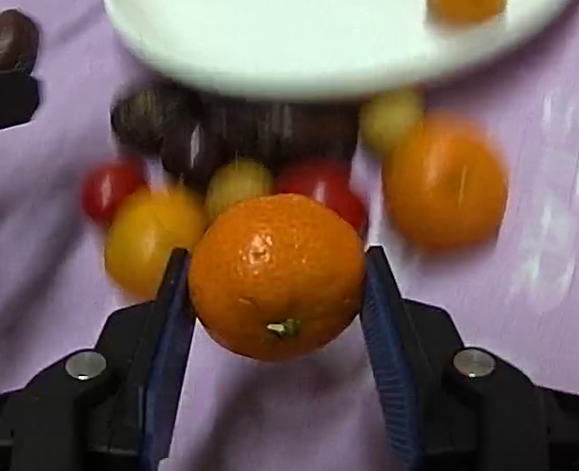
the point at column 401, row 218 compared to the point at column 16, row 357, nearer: The point at column 401, row 218
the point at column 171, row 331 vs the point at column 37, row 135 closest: The point at column 171, row 331
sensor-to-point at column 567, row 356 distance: 14.5 cm
